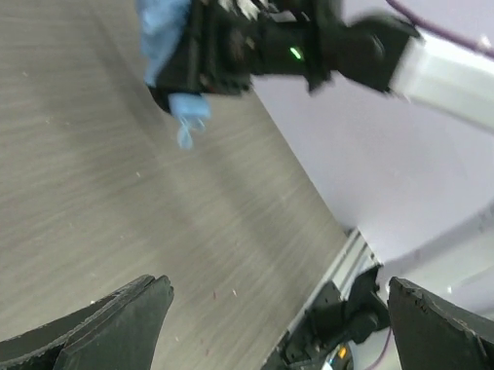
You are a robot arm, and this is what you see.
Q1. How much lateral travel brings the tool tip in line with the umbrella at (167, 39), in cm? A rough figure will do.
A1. left 12 cm

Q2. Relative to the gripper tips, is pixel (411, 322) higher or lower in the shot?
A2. lower

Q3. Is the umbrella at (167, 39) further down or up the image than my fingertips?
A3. up

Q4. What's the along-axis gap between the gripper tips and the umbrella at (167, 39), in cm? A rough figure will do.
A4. approx. 35 cm

